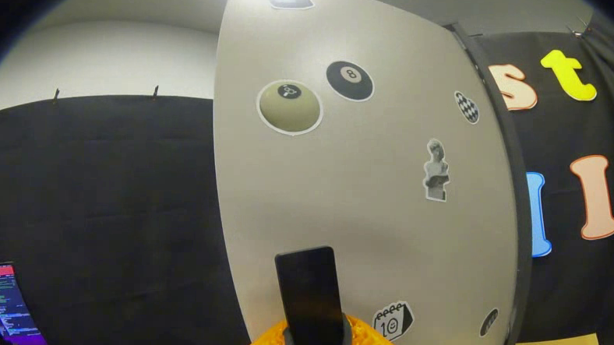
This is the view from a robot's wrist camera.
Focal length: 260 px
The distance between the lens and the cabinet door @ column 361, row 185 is 6.2 in.
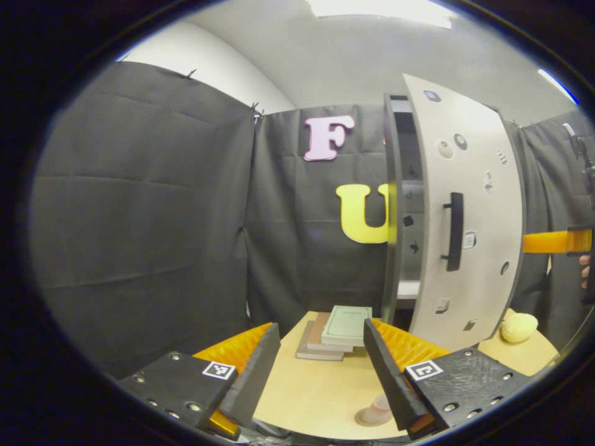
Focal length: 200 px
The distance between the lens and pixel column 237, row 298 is 41.4 in.
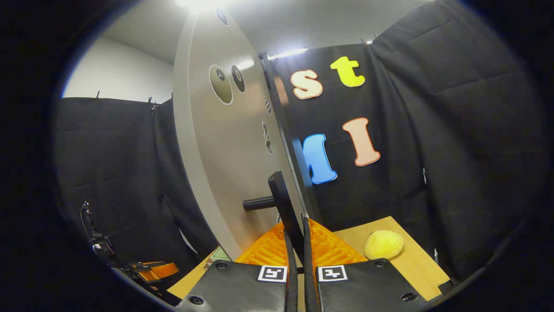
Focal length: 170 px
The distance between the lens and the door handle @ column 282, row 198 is 4.6 in.
